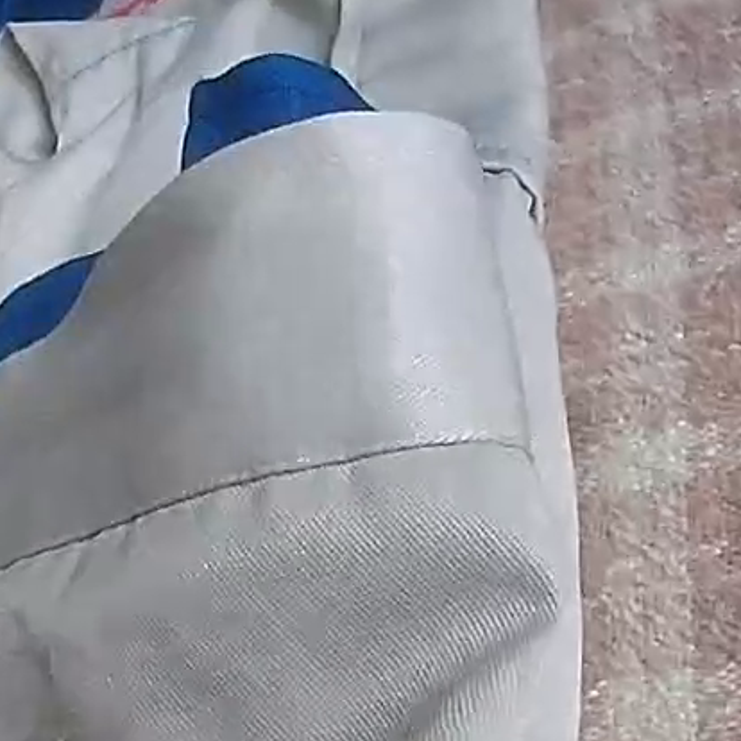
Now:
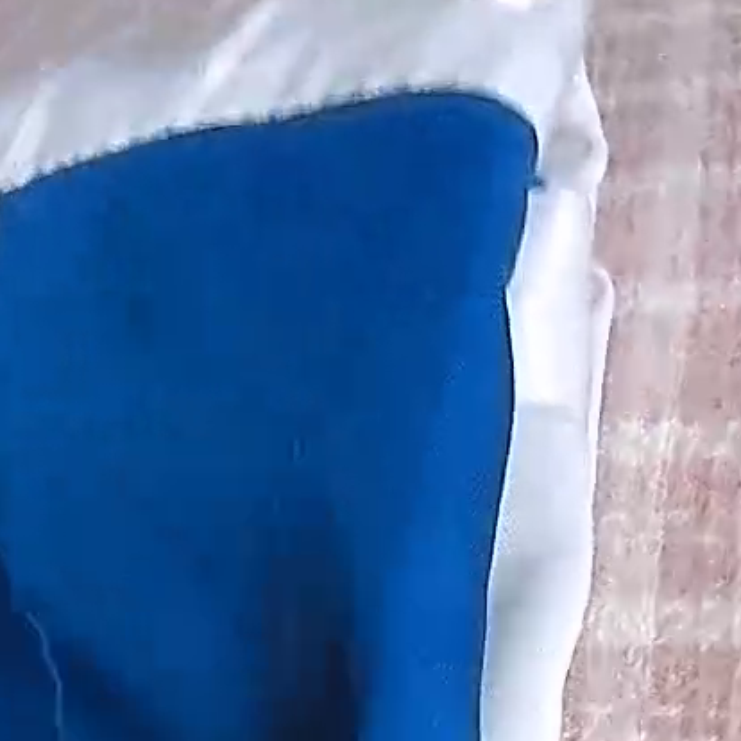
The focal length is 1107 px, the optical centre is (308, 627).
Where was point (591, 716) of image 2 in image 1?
out of view
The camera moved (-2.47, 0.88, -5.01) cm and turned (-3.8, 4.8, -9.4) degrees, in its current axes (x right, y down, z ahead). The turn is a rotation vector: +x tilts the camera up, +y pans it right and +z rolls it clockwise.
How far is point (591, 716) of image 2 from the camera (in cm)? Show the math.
Match in image 1: out of view, so can't triangulate
Estimated depth ≈ 18.5 cm
